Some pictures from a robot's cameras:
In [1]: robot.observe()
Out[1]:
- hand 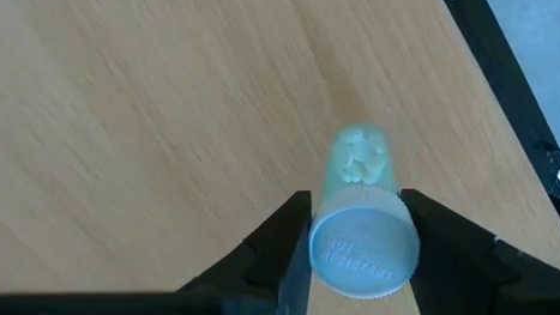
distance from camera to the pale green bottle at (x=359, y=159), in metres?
About 0.121 m.
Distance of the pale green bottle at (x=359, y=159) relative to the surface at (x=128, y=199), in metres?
About 0.086 m.
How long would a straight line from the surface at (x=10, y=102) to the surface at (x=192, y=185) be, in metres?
About 0.069 m.
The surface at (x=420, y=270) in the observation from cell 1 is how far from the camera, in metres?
About 0.086 m.
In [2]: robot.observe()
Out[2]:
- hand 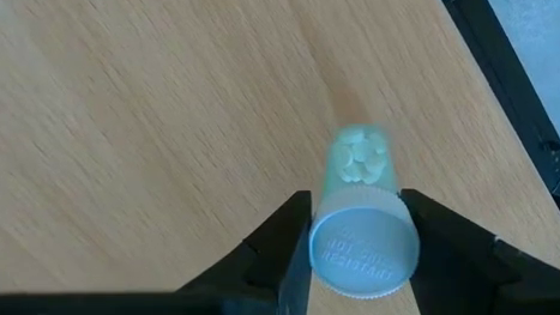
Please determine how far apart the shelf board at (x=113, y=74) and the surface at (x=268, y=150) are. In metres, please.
About 0.061 m.
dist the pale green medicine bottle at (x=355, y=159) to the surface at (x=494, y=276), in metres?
About 0.068 m.
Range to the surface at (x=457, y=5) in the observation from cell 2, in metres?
About 0.609 m.
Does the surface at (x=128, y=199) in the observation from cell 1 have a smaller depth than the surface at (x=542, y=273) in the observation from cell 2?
No.
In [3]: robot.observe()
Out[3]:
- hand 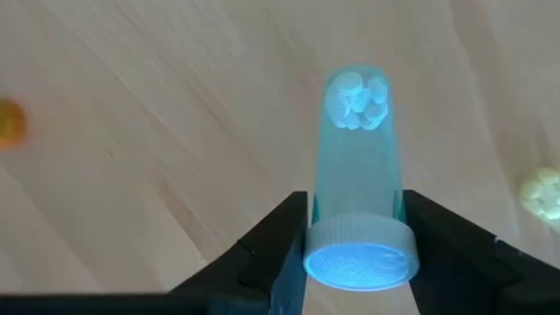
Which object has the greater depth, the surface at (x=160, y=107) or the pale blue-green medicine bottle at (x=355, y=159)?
The surface at (x=160, y=107).
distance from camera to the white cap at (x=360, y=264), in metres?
About 0.085 m.
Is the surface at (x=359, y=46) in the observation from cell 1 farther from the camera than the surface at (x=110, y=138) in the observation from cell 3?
No.
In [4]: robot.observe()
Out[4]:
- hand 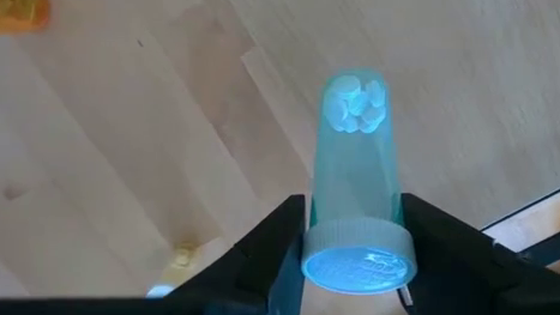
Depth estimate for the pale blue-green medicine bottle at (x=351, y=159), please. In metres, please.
About 0.100 m.
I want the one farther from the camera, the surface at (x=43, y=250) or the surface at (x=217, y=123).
The surface at (x=43, y=250).
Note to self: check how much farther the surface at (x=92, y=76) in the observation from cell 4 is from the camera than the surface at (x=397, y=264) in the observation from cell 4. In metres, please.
About 0.228 m.
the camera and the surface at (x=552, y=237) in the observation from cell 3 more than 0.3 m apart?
No.
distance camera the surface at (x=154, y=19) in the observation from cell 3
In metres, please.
About 0.155 m.
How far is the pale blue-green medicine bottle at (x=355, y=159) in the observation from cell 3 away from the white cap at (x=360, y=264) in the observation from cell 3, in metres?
About 0.027 m.
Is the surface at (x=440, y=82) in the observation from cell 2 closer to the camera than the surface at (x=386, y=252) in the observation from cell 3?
No.
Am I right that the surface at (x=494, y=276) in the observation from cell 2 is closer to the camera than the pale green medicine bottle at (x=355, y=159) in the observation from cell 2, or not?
Yes.
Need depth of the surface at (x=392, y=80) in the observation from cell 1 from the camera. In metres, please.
About 0.144 m.
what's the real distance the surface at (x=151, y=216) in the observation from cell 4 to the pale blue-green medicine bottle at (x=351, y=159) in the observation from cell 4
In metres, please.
About 0.286 m.
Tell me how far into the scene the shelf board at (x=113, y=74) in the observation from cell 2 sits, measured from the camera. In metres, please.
About 0.143 m.
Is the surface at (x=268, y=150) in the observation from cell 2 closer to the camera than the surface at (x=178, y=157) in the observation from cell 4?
Yes.
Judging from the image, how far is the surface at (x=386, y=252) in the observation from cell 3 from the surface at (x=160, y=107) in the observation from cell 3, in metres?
About 0.117 m.
